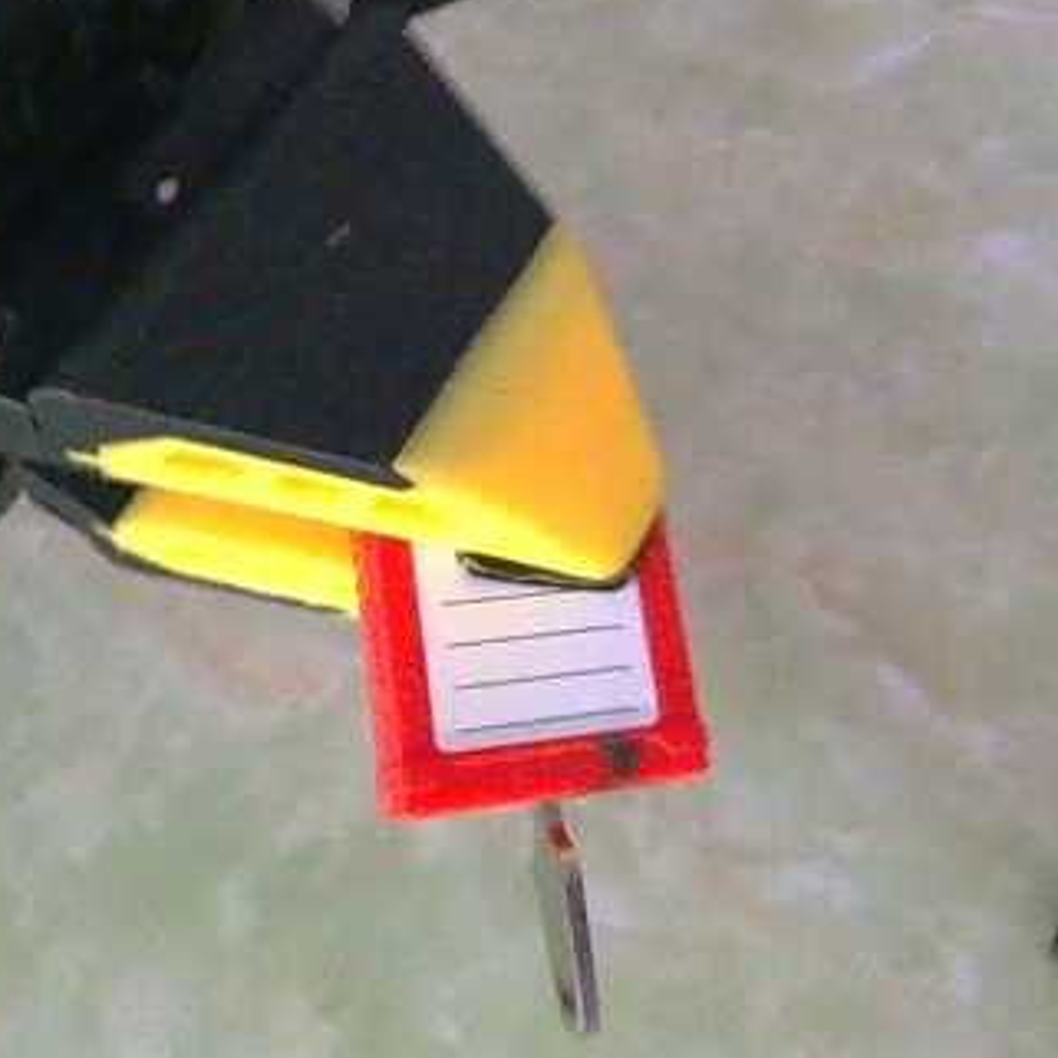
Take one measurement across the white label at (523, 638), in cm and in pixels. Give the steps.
Physical size ≈ 2.6 cm
Edges: (427, 651), (642, 624)
Apparent size = √((642 − 427)² + (651 − 624)²) = 217 px
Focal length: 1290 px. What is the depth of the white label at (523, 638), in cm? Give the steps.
Distance from the camera = focal length × physical size / apparent size = 1290 × 2.6 / 217 = 15.5 cm
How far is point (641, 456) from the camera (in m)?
0.15
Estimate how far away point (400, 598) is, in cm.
15.1
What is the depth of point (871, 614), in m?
0.33
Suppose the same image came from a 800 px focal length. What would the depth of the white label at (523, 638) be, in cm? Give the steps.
Distance from the camera = focal length × physical size / apparent size = 800 × 2.6 / 217 = 9.6 cm
